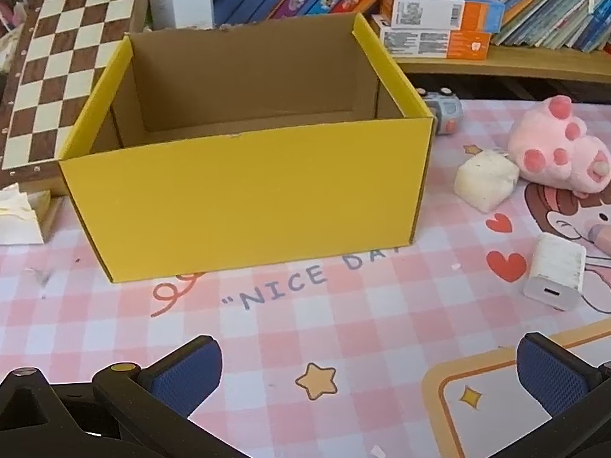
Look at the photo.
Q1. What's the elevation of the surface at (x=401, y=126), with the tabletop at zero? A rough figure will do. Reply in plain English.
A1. Relative to the tabletop, the height of the surface at (x=401, y=126) is 4 inches.

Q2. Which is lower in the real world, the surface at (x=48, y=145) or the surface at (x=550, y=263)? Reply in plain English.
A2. Of the surface at (x=48, y=145) and the surface at (x=550, y=263), the surface at (x=550, y=263) is lower.

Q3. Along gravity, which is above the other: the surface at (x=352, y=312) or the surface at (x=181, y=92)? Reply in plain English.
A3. The one that's higher is the surface at (x=181, y=92).

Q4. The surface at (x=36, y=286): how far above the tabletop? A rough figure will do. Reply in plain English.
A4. Measured up from the tabletop, the surface at (x=36, y=286) is at 0 inches.

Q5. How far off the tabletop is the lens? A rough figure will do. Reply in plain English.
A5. The camera is 10 inches above the tabletop.

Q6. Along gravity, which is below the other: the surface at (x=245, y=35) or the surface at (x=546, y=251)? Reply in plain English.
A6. Of the surface at (x=245, y=35) and the surface at (x=546, y=251), the surface at (x=546, y=251) is lower.

